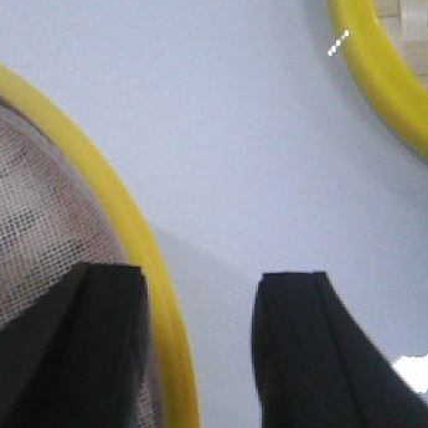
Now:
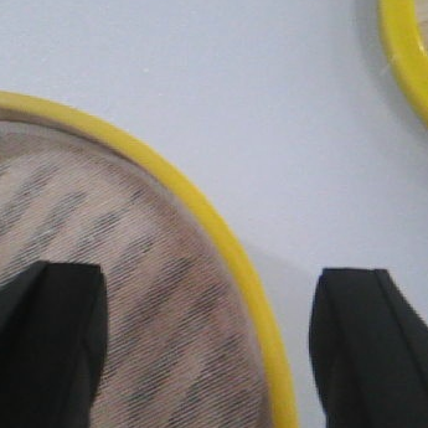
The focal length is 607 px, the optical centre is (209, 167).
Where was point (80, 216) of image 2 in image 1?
out of view
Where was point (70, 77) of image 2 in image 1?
out of view
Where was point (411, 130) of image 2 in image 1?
[355, 108]
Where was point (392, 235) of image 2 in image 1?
[329, 223]
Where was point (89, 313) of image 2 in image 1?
on the gripper
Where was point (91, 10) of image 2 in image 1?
out of view
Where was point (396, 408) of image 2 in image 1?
on the gripper
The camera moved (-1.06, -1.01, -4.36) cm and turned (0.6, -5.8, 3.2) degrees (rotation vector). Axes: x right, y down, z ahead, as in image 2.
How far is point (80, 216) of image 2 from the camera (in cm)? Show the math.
Match in image 1: out of view, so can't triangulate
Depth ≈ 21.8 cm
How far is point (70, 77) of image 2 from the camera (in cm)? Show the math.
Match in image 1: out of view, so can't triangulate
Depth ≈ 33.4 cm
